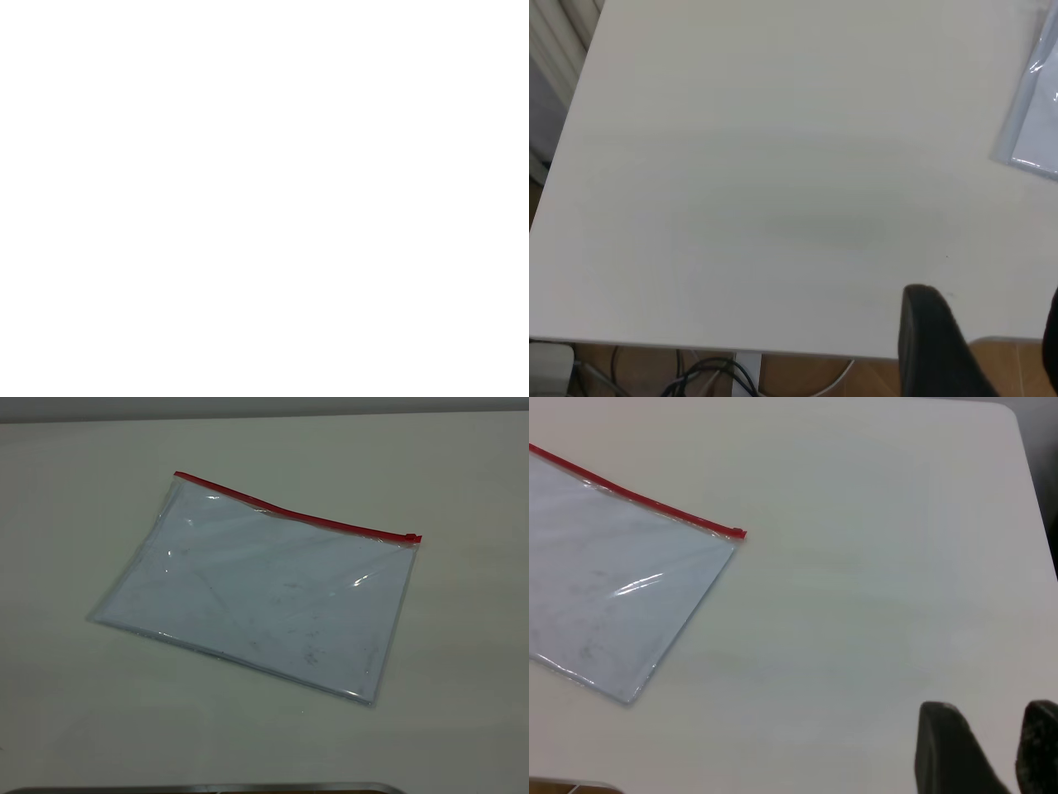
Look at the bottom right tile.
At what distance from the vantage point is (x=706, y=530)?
1.946ft

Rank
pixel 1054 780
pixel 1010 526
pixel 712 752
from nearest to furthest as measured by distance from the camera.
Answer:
pixel 1054 780 → pixel 712 752 → pixel 1010 526

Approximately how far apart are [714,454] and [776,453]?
81 millimetres

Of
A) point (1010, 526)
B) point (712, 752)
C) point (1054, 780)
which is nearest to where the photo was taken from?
point (1054, 780)

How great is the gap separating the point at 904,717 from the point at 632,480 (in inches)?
16.97

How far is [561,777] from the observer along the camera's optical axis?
1.464 feet

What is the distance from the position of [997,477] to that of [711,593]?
1.281ft

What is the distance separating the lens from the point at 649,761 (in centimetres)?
45.4

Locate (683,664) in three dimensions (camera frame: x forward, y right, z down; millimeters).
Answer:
(505, -105, 65)

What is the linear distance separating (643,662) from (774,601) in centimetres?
14.9

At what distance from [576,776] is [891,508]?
17.48 inches

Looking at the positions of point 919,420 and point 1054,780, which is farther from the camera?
point 919,420

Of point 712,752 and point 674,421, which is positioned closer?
point 712,752

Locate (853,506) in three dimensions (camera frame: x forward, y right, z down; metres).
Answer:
(0.617, 0.080, -0.114)

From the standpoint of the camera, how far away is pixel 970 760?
96mm

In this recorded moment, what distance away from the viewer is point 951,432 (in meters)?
0.69

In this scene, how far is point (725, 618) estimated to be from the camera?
533 millimetres

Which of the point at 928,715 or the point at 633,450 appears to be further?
the point at 633,450

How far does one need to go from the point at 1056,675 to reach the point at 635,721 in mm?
410

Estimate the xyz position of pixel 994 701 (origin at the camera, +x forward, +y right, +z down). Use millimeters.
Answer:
(485, 196, 97)

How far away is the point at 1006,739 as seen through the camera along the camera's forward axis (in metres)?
0.47

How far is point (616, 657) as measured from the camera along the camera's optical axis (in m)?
0.51

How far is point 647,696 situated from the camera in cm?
48.7
